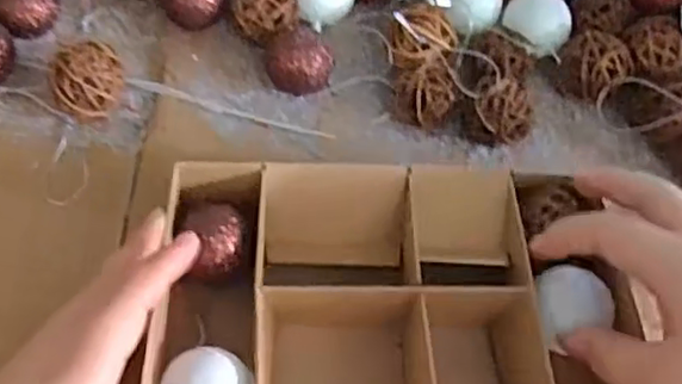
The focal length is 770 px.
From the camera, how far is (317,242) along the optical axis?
0.37 m

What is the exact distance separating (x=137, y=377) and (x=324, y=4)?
25.2 centimetres

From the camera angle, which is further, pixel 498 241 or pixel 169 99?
pixel 169 99

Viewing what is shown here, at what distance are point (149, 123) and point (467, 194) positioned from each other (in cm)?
17.4

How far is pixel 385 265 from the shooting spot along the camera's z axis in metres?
0.37

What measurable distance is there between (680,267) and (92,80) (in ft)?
0.92

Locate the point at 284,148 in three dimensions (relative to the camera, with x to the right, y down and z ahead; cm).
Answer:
(-3.1, -2.4, 41.3)

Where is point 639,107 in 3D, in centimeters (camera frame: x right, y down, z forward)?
(16.7, -4.8, 44.1)

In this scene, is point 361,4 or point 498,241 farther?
point 361,4

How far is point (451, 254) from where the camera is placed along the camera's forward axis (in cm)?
36.5

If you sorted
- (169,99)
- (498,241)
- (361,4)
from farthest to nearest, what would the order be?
(361,4)
(169,99)
(498,241)

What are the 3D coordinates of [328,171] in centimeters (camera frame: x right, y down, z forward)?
(-0.6, -1.0, 37.0)

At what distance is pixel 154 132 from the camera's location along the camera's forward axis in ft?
1.35

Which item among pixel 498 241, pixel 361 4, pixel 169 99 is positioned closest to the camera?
pixel 498 241

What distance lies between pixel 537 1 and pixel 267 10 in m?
0.16

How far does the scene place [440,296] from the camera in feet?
1.11

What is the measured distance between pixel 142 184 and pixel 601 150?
0.26 metres

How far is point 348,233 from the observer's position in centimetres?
37.2

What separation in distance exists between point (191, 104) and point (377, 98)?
0.11 meters

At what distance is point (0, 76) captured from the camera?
41.0cm

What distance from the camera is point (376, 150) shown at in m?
0.42

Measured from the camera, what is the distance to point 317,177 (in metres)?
0.37
